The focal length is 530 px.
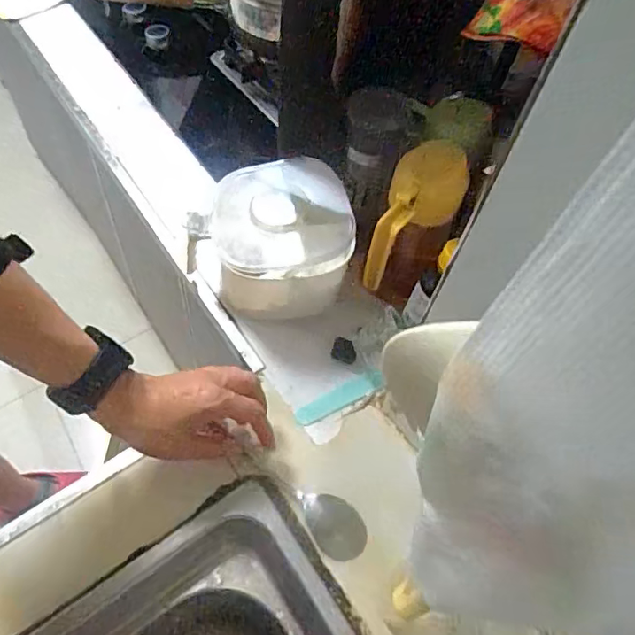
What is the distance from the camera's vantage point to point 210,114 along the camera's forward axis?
864mm

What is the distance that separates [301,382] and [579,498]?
37.8cm

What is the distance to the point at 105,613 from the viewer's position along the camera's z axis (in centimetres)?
43.9

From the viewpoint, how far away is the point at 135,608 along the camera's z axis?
0.447 meters

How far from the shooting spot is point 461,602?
0.815 ft

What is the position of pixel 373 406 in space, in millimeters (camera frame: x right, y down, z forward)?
(49, 80, 532)

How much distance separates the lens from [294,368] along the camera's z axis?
548 mm

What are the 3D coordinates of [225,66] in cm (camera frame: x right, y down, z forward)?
(-14.5, -39.3, 77.5)

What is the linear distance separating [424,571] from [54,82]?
816mm

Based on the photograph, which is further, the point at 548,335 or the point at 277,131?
the point at 277,131

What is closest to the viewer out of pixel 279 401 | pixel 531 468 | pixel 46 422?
pixel 531 468

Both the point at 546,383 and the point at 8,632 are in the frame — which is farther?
the point at 8,632

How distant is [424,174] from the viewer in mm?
460

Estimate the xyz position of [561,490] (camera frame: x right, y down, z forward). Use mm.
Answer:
(71, 49, 176)

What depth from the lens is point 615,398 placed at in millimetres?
149

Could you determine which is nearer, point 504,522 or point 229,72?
point 504,522

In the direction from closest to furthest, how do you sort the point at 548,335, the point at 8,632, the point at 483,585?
the point at 548,335, the point at 483,585, the point at 8,632

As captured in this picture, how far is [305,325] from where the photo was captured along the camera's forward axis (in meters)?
0.566

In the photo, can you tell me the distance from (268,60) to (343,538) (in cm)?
59.6

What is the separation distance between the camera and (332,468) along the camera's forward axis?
508mm

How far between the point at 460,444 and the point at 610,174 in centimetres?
10.7

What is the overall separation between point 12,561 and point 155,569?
0.374 ft

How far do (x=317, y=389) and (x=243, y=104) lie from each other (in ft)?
1.623
